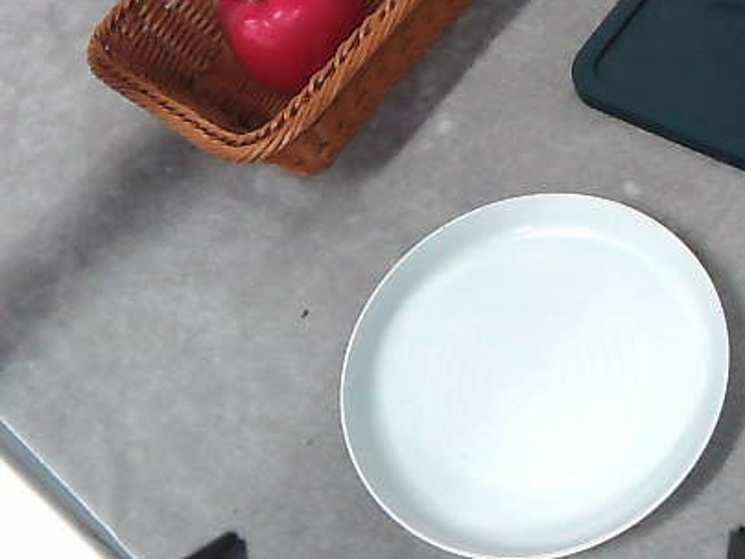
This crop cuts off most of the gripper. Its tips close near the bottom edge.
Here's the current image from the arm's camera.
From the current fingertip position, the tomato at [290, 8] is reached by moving 113 mm left, 86 mm up and 415 mm forward.
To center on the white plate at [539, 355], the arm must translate right.
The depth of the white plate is 402 mm.
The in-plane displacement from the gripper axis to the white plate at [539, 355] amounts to 25 mm right and 73 mm down.
